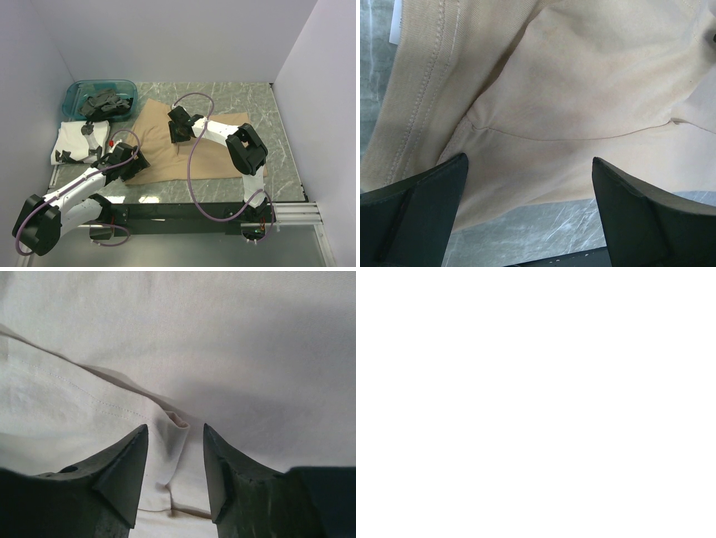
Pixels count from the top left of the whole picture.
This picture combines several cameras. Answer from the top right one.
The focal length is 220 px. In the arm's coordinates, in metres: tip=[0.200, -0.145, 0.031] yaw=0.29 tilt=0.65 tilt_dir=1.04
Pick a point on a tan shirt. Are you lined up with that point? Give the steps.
Tan shirt: pixel (582, 83)
Spot straight below the gripper: (515, 146)
Offset right in the picture ≈ 0.056 m
Offset up in the picture ≈ 0.044 m
Picture right, in the arm's axes = (cos(yaw), sin(yaw)) = (cos(0.29), sin(0.29)) = (0.958, 0.286)
Picture up, in the arm's axes = (-sin(yaw), cos(yaw)) = (-0.286, 0.958)
Move = offset right · picture right + offset up · picture up = 0.056 · (0.958, 0.286) + 0.044 · (-0.286, 0.958) = (0.041, 0.058) m
Target = tip + move = (0.200, -0.145) + (0.041, 0.058) = (0.241, -0.087) m
Length of the move = √(0.041² + 0.058²) = 0.071 m
Lined up (within 0.02 m)? 0.071 ≥ 0.02, so no
